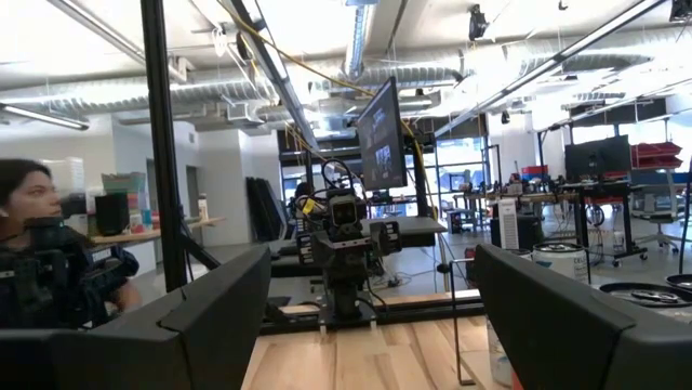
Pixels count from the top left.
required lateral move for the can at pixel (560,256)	right
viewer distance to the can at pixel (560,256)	419 mm
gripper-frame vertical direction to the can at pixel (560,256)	down
